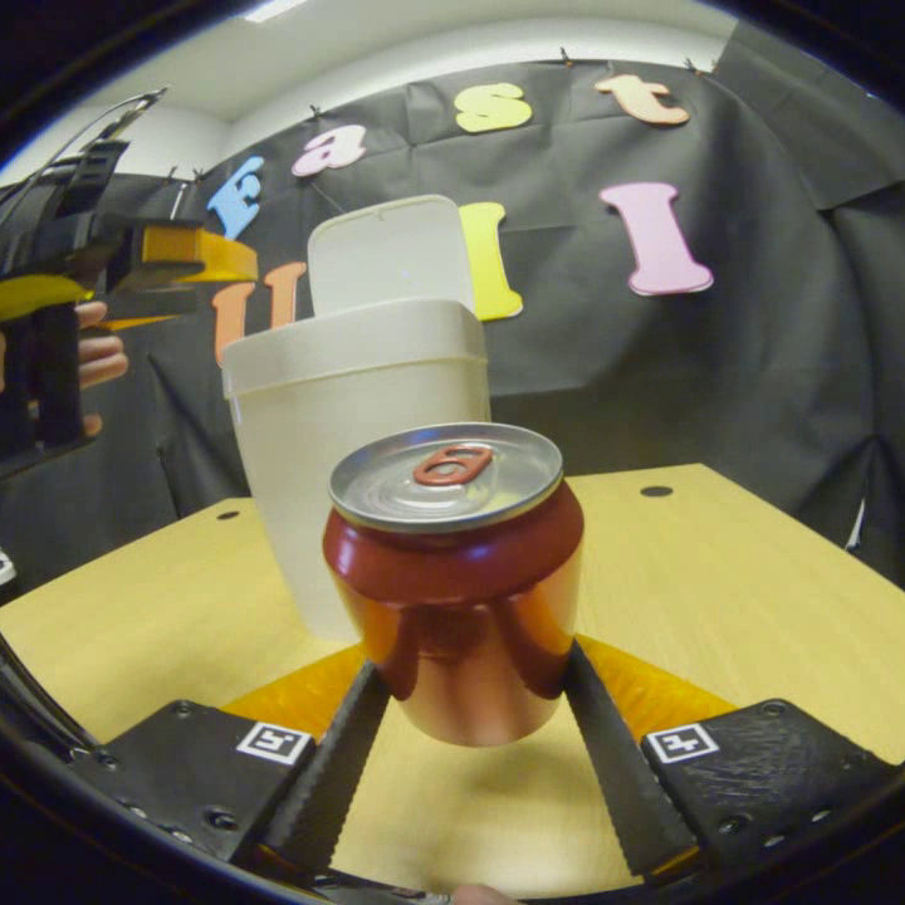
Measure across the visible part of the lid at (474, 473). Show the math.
True size ~ 5.3 cm
Endpoints: (331, 495), (562, 460)
Size in the image = sqrt((562 - 331)**2 + (495 - 460)**2) = 234 px
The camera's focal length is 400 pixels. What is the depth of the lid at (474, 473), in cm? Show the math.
Depth = focal length * true size / size in the image = 400 * 5.3 / 234 = 9.1 cm
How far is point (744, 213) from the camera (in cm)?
51.3
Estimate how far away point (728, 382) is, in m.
0.643
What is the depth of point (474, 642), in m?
0.082
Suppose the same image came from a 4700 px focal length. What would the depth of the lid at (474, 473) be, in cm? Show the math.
Depth = focal length * true size / size in the image = 4700 * 5.3 / 234 = 106.5 cm
